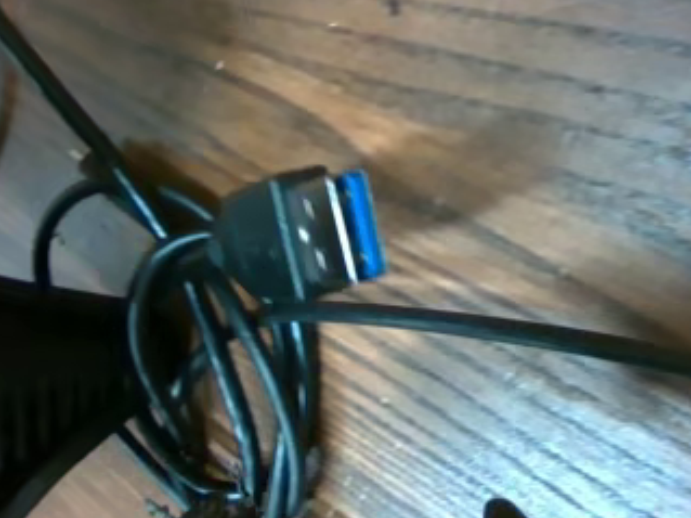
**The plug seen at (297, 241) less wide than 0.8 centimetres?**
no

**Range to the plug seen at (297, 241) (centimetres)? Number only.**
10.2

